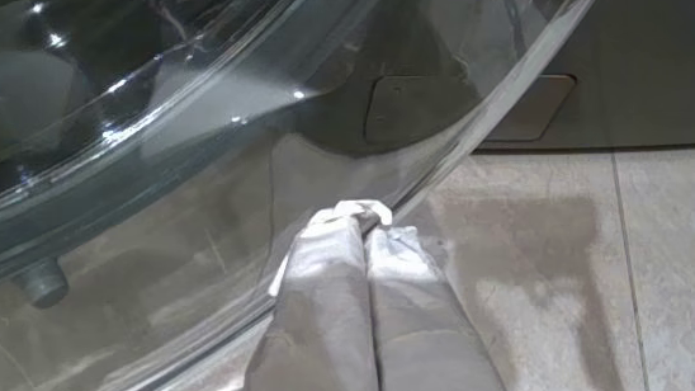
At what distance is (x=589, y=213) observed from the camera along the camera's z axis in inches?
31.09

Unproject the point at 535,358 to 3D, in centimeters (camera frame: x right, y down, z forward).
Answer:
(16.4, 14.4, 72.6)

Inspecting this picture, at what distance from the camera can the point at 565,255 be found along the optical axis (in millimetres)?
770

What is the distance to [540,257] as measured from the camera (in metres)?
0.77

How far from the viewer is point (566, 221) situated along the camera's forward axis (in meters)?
0.78

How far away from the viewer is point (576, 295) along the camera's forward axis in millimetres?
754

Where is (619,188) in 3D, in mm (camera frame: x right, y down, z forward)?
(256, -5, 804)

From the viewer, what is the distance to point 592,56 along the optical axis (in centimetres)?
65.4

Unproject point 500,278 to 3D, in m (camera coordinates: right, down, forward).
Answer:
(0.137, 0.076, 0.755)

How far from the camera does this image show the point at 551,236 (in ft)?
2.55

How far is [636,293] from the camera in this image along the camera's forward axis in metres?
0.76

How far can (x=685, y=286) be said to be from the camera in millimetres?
767
